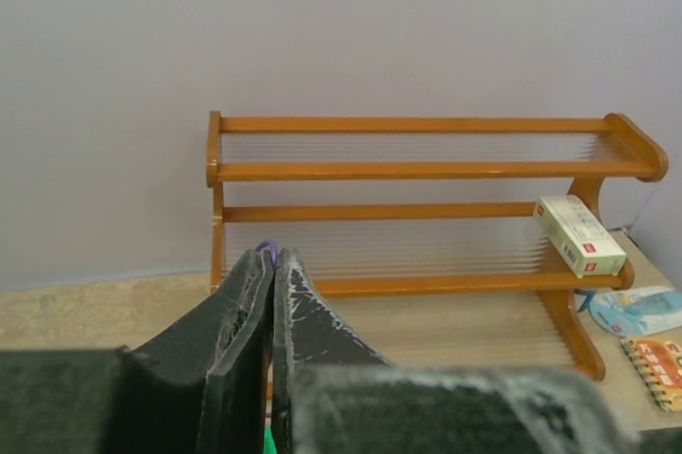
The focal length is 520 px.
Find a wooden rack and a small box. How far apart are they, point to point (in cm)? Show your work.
Wooden rack: at (635, 161), depth ~ 57.3 cm
Small box: at (582, 240), depth ~ 61.4 cm
Gap across the image ~ 10.0 cm
Depth gap = 61.4 - 57.3 = 4.1 cm
Straight-line distance = sqrt(gap across the image**2 + depth gap**2) = sqrt(10.0**2 + 4.1**2) = 10.8 cm
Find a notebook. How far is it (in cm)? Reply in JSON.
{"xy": [681, 391], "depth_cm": 66.2}
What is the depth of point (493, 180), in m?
0.761
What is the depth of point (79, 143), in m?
0.625
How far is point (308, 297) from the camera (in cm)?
10.3
